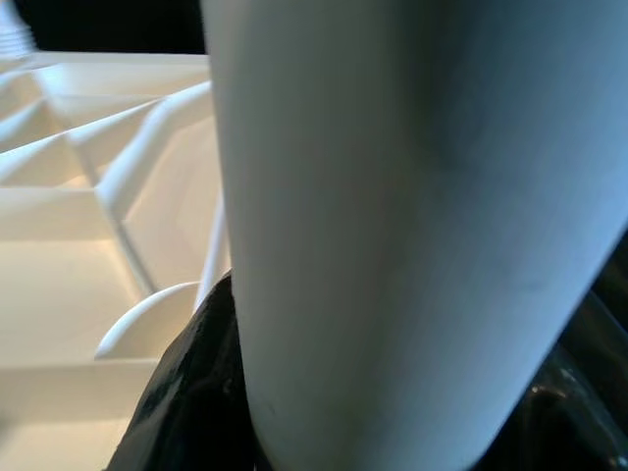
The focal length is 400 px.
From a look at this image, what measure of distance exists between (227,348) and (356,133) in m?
0.039

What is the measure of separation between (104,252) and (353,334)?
18.8cm

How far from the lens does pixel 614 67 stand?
38 millimetres

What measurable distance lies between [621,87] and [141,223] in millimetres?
210

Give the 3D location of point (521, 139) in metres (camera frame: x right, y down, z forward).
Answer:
(0.021, -0.009, 0.039)

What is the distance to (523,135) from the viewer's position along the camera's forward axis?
0.128 ft

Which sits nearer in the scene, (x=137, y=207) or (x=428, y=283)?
(x=428, y=283)

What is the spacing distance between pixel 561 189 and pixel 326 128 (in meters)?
0.027

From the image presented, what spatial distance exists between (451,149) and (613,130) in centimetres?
1.8

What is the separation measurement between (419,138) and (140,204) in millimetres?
217

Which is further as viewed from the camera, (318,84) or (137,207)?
(137,207)

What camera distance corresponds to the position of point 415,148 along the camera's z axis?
0.039 metres

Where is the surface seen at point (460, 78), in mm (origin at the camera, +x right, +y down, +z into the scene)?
(14, -14, 36)

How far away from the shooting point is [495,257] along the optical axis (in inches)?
1.80

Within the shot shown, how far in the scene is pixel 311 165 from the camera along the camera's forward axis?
4.3 cm

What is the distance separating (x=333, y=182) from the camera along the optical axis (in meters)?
0.043

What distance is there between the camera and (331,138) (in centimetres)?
4.1

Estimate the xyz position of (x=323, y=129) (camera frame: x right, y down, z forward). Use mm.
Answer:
(1, -10, 41)

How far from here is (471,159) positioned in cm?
4.0

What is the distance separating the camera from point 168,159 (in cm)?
28.0
